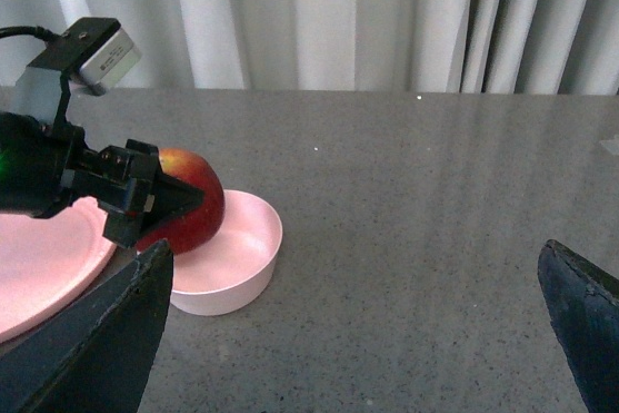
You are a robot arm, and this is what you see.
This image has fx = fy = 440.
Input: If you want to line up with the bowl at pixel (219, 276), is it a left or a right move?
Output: Looks like left.
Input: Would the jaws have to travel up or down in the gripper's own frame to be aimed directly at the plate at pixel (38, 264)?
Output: For pointing at the plate at pixel (38, 264), the required vertical shift in the gripper frame is down.
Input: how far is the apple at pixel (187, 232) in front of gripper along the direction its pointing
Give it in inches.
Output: Roughly 7.6 in.
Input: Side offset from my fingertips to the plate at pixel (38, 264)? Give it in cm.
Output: About 27.0 cm left, I think.
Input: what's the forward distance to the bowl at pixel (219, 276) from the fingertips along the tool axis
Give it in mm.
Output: It's 210 mm.
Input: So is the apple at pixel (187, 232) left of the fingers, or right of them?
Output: Confirmed: left.
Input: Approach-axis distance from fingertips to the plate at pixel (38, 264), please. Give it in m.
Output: About 0.224 m.
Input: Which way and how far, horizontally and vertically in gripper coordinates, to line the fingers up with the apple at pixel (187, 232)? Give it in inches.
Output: It's 4.4 in left and 6.2 in down in the gripper's frame.
